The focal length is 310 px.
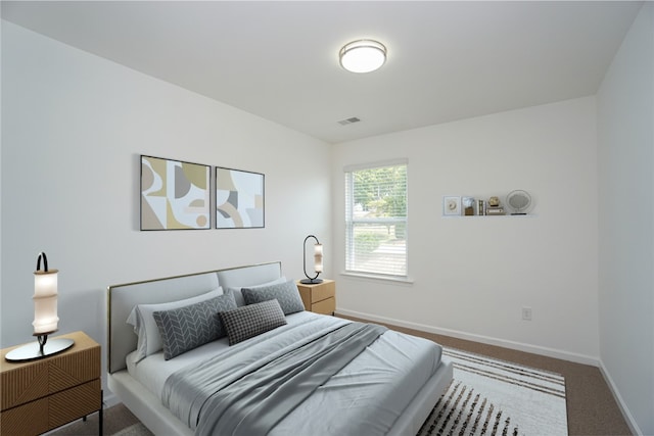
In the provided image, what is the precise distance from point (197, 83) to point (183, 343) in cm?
224

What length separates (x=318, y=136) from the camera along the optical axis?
455cm

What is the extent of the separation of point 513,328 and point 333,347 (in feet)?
8.11

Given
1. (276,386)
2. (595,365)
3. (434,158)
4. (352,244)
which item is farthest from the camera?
(352,244)

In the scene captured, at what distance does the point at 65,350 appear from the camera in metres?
1.89

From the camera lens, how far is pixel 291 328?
8.77 feet

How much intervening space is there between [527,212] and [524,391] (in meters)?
1.83

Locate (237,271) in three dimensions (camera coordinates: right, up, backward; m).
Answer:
(-0.94, -0.56, -3.24)

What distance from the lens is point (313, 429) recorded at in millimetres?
1448

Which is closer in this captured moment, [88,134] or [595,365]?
[88,134]

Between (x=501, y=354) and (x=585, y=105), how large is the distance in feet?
9.00

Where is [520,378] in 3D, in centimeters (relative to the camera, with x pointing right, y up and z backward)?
(177, -147, -283)

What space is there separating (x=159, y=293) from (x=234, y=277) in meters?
0.75

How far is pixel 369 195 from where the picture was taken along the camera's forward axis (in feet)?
15.3

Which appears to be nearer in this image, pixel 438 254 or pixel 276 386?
pixel 276 386

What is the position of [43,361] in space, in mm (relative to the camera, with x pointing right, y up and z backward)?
(-1612, -819, -1759)

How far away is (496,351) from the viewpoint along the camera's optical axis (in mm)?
3439

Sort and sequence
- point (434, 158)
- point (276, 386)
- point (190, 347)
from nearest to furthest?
point (276, 386), point (190, 347), point (434, 158)

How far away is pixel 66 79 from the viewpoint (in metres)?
2.25

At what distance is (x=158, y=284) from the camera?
8.50ft

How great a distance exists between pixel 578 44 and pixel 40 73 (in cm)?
381

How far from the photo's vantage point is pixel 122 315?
2357 mm

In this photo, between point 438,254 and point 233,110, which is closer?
point 233,110
